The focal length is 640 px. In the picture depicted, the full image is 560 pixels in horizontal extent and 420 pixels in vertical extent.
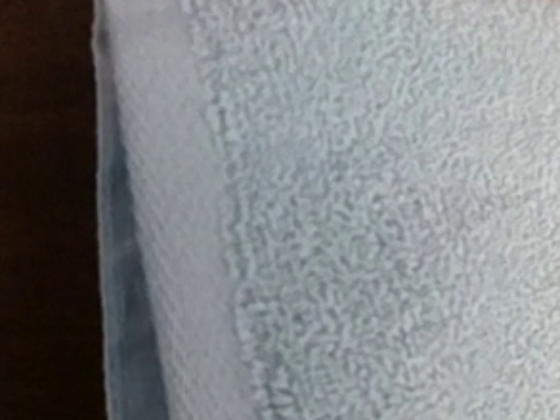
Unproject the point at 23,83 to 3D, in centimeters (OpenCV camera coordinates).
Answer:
(-4.9, -2.6, 11.7)

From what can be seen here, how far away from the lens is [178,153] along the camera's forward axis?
12.0cm

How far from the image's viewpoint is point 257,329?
122 mm

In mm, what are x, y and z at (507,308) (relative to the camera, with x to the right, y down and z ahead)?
(51, 21, 137)

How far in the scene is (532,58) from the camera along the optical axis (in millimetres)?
142

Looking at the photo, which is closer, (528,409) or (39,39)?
(39,39)

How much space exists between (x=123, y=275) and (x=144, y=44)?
44mm

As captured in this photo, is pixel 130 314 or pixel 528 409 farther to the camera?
pixel 528 409

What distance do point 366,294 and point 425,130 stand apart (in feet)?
0.121

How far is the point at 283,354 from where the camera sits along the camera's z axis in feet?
0.405

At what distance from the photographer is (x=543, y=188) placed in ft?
0.461

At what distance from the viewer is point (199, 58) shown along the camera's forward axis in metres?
0.122

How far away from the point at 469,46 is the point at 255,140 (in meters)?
0.054

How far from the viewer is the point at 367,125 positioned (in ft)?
0.427

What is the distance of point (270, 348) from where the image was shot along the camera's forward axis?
0.403 ft

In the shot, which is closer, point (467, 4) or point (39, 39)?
point (39, 39)

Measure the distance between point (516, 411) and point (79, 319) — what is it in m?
0.099

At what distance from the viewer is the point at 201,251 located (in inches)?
4.68

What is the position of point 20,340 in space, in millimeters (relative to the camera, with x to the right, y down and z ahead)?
(-50, 24, 114)

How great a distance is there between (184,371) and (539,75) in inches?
4.09

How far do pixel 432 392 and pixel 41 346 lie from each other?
82mm
